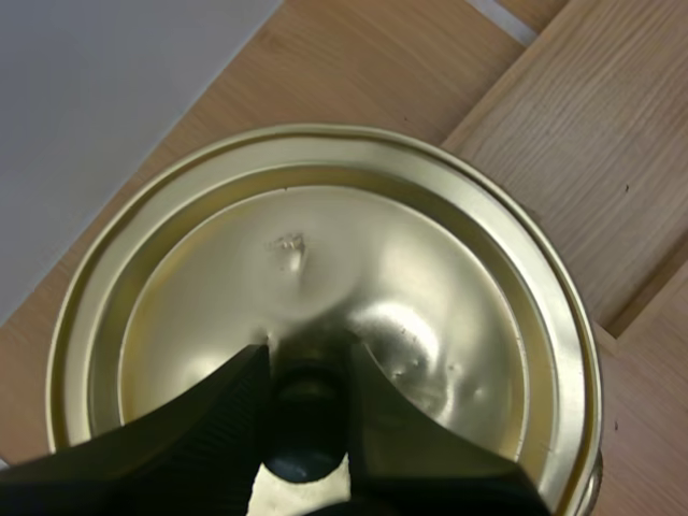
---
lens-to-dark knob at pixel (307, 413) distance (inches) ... 4.6
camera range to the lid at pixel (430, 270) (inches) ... 5.6
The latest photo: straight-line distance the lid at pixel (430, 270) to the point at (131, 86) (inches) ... 12.1
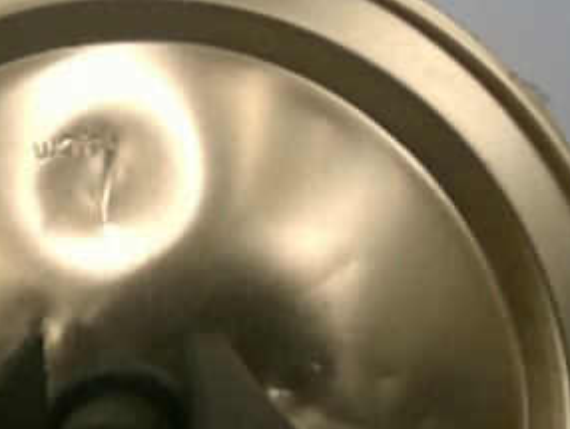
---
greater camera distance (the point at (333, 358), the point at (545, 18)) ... point at (545, 18)
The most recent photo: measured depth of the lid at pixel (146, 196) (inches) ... 5.7
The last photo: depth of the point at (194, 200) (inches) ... 5.7
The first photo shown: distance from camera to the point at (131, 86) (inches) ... 13.0
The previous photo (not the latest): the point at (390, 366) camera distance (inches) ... 5.6
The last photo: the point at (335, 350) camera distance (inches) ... 5.9
